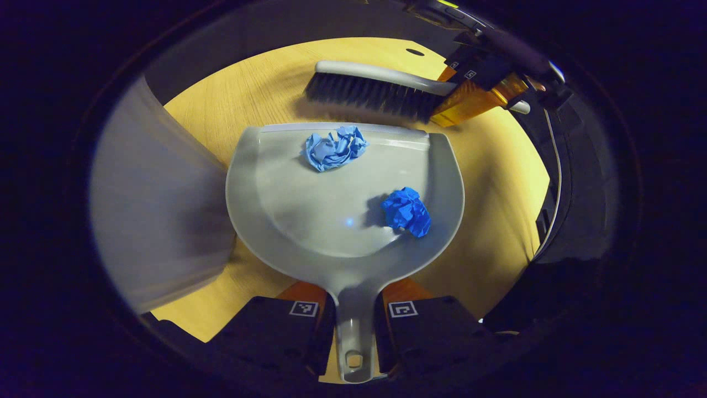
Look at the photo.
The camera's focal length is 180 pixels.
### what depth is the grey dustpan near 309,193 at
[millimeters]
approximately 156 millimeters

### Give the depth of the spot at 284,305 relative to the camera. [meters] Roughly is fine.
approximately 0.07 meters

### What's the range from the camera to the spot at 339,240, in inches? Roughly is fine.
approximately 6 inches

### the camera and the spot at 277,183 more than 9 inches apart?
nope

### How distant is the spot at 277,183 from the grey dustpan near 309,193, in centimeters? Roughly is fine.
approximately 3 centimeters

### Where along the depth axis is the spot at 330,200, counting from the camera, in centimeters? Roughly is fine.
approximately 16 centimeters

